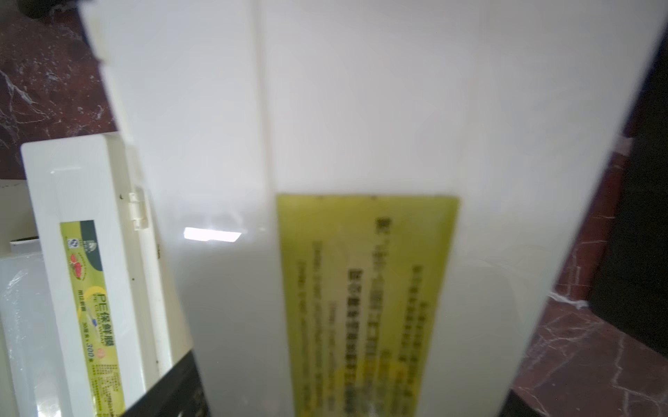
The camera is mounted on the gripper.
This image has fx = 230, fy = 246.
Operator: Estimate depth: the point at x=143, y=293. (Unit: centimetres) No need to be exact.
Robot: 19 centimetres or so.
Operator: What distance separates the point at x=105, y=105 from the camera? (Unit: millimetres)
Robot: It's about 272 millimetres away.
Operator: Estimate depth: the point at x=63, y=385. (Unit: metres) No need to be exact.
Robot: Its depth is about 0.20 metres.
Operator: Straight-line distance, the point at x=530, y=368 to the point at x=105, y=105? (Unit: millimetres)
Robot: Roughly 546 millimetres in a straight line.
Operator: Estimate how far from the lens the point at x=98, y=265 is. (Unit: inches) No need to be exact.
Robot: Maybe 7 inches.
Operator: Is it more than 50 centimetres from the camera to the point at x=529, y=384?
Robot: No.
